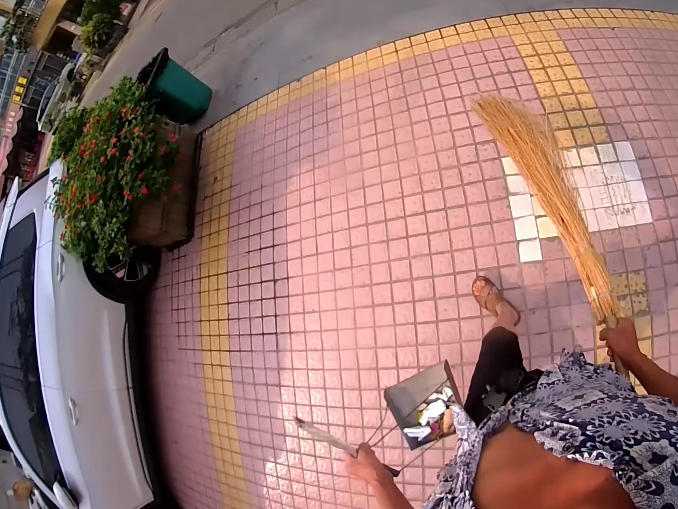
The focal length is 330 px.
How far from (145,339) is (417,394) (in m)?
2.536

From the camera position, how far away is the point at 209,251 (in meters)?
2.311

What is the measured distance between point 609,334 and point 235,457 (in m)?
2.346

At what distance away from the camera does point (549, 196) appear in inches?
30.52

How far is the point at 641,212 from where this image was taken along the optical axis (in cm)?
104.6

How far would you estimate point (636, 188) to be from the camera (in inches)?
41.96

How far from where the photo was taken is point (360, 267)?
1.689 meters

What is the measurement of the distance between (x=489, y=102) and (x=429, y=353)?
113.0 centimetres

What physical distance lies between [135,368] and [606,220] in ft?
10.909

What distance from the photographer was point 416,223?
1597mm

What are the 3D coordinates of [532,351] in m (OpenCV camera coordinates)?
(0.837, 0.415, 1.217)

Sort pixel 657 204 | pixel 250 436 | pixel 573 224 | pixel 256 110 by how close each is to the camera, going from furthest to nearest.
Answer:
pixel 256 110 > pixel 250 436 > pixel 657 204 > pixel 573 224

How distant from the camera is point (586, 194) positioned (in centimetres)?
120.3

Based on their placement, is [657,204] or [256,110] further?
[256,110]

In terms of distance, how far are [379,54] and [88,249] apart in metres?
2.335

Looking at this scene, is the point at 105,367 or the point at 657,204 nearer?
the point at 657,204

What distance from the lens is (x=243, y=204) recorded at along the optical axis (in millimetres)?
2208

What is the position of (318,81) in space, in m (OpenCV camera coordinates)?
(-0.156, -1.223, 2.111)

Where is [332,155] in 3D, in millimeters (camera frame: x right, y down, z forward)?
(-41, -588, 1902)

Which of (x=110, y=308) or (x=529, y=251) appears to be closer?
(x=529, y=251)

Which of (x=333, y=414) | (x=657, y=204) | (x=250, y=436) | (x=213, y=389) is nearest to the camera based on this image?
(x=657, y=204)

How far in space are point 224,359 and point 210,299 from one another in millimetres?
434

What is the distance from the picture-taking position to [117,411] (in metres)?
1.993
